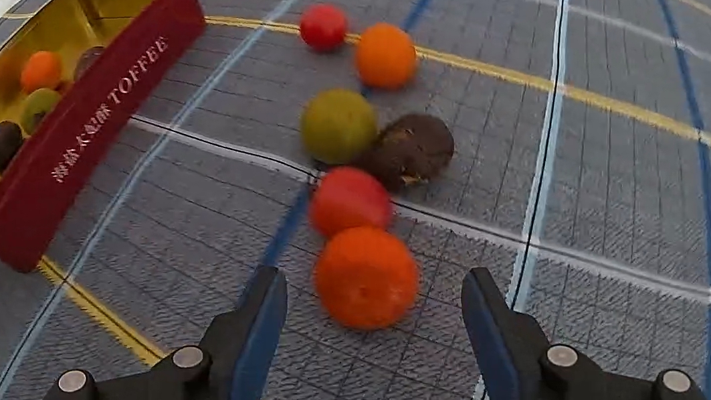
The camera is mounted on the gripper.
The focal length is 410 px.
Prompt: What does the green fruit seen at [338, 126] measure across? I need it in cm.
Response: 3.7cm

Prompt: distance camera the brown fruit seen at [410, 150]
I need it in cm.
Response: 17.4cm

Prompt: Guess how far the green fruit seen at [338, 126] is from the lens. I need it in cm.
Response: 18.2cm

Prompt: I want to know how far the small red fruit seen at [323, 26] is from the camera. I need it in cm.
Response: 24.2cm

